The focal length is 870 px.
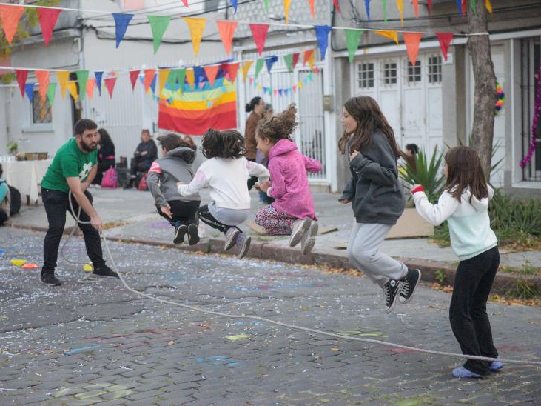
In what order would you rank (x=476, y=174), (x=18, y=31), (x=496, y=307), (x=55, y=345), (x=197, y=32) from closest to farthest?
(x=476, y=174) < (x=55, y=345) < (x=496, y=307) < (x=197, y=32) < (x=18, y=31)

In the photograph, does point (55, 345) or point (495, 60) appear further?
point (495, 60)

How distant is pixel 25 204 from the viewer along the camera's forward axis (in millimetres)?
19114

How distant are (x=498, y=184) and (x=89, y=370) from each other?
11406 millimetres

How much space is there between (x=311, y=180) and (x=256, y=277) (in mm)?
9219

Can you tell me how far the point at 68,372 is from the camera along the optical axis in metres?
6.19

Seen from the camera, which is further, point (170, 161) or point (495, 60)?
point (495, 60)

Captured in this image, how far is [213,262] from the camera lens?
38.4 feet

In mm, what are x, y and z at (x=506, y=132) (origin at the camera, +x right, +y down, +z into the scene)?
(4279, -1281, 15835)

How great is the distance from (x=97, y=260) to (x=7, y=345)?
3.25 m

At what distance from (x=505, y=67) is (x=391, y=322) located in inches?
365

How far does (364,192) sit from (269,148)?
138cm

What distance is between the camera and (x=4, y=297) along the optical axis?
9.21 meters

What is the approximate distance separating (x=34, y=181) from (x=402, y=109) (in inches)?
316

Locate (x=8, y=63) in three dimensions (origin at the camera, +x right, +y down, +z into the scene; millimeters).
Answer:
(-7912, -4213, 26173)

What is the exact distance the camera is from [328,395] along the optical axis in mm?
5494

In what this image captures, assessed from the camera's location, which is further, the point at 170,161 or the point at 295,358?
the point at 170,161

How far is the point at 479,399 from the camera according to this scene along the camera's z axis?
5.38 m

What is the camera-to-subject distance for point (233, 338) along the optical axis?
23.3 feet

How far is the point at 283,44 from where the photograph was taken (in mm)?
19600

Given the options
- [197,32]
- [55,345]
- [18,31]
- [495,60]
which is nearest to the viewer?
[55,345]

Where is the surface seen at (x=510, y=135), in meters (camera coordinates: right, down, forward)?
(4.33, -1.22, 15.77)

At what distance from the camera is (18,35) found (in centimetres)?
2372
